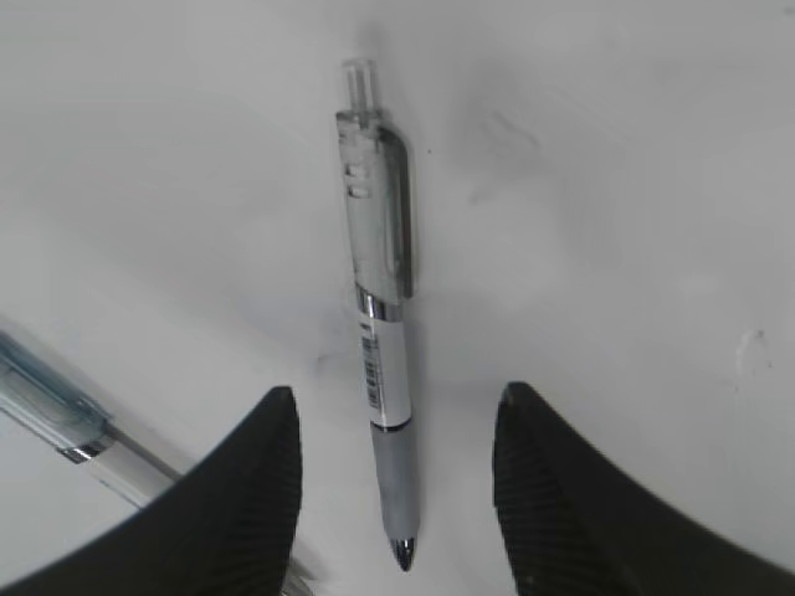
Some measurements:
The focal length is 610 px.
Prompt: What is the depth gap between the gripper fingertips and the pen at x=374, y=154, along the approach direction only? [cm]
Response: 3.9

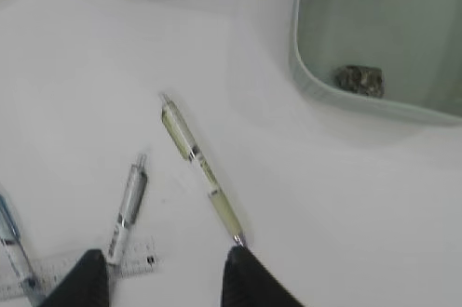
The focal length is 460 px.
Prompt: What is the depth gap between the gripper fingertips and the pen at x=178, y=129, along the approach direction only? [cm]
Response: 25.2

